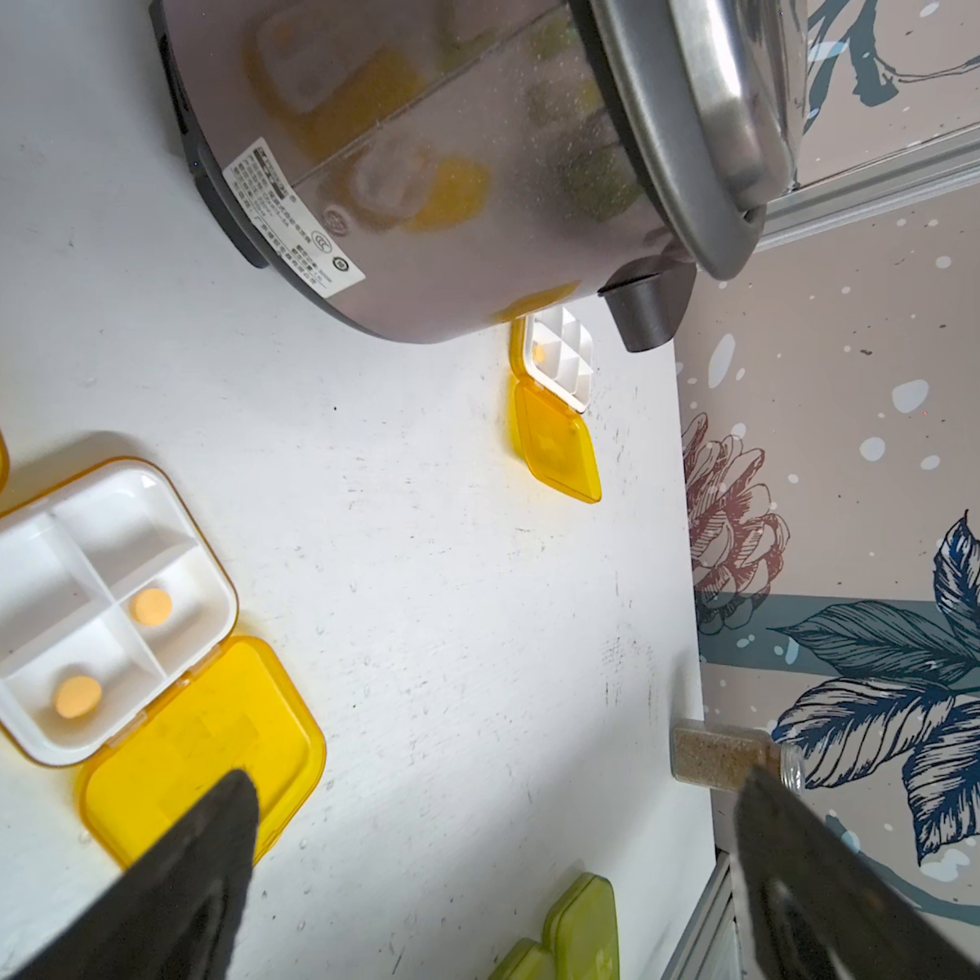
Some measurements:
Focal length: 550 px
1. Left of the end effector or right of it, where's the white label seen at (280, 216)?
Left
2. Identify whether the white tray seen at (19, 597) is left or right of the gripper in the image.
Left
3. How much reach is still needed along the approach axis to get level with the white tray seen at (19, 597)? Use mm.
66 mm
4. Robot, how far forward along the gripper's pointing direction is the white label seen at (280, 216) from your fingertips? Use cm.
14.0 cm
